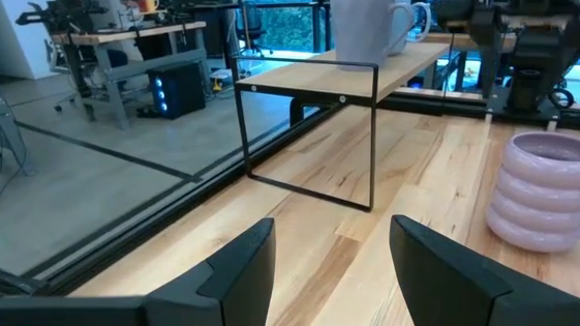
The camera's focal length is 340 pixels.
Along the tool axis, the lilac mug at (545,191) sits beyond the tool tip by 189 mm.
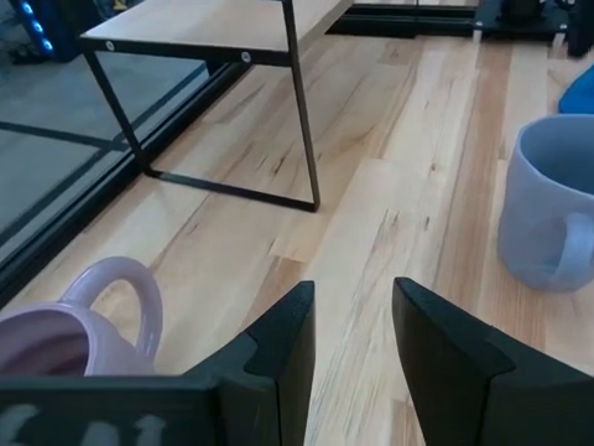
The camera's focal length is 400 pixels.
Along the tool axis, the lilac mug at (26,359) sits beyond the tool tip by 67 mm.
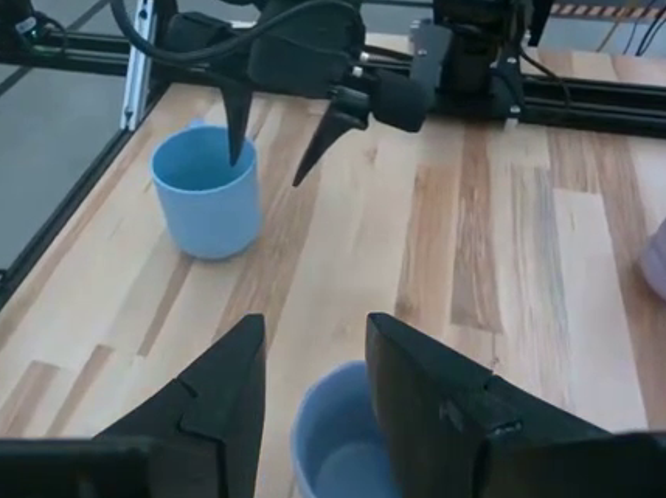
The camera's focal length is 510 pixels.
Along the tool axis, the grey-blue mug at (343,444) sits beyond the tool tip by 164 mm.
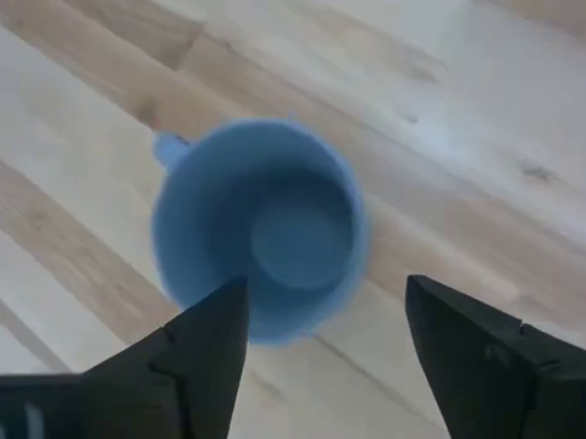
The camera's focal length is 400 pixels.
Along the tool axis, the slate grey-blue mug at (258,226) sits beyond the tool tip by 137 mm.
